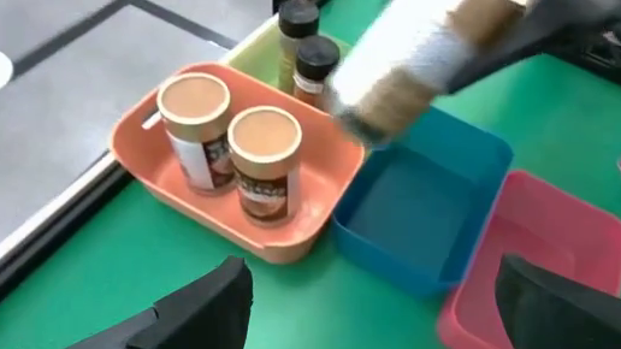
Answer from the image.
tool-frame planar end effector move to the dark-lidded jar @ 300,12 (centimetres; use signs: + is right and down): [-5, -11]
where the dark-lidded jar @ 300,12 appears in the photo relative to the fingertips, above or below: above
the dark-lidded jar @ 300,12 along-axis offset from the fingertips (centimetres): 36
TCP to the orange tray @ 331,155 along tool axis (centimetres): 31
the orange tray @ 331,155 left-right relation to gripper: left
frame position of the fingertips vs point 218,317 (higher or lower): higher
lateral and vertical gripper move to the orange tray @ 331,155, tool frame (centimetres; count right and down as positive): [-2, 3]
